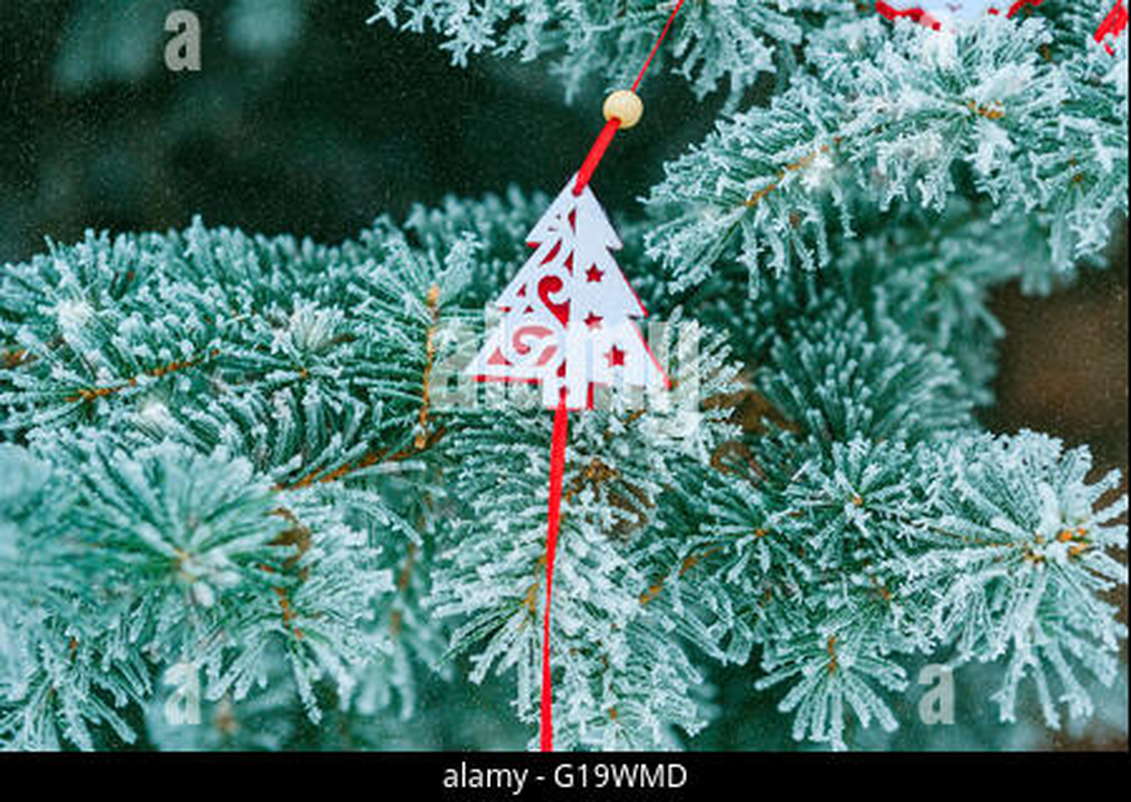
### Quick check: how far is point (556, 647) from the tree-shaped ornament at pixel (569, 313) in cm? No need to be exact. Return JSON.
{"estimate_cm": 8}

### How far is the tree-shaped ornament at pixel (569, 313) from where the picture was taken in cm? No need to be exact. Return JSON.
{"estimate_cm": 31}

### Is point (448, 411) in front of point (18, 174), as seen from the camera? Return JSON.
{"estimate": true}

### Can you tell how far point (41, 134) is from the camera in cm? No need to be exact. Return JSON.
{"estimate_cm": 37}

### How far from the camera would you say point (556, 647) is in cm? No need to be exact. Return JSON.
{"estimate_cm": 30}

